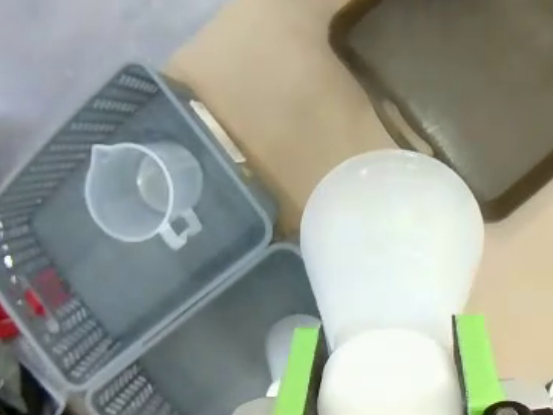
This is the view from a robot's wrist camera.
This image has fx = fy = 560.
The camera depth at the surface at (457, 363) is 0.124 m.
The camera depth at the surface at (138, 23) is 1.540 m.
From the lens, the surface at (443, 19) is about 0.567 m away.
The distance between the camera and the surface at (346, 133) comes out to 0.609 m.
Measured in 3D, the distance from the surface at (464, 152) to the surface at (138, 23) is 1.230 m.
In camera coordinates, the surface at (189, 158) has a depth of 0.611 m.
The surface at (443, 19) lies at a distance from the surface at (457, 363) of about 0.524 m.
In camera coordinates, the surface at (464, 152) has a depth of 0.586 m.
